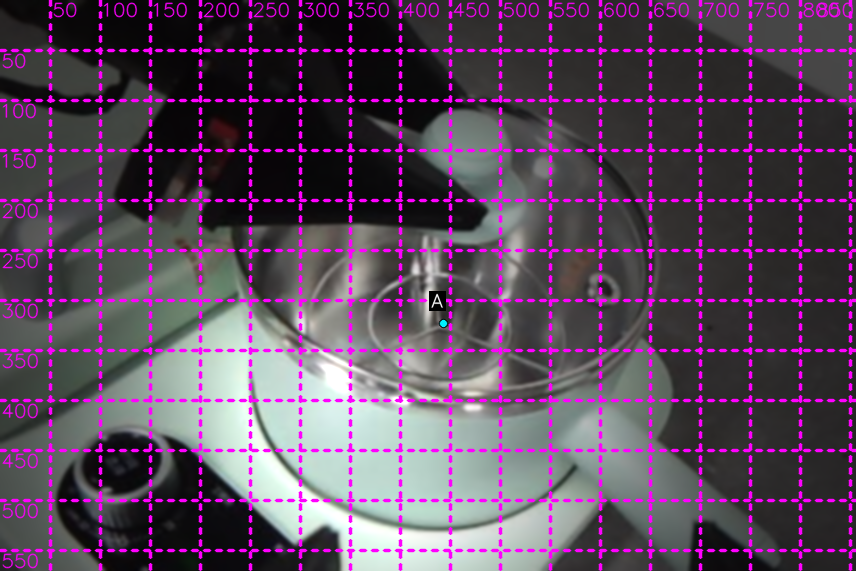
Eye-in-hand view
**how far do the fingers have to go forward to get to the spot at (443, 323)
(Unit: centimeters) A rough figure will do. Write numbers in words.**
twenty-two centimetres

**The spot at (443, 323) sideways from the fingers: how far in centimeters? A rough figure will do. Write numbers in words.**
three centimetres left

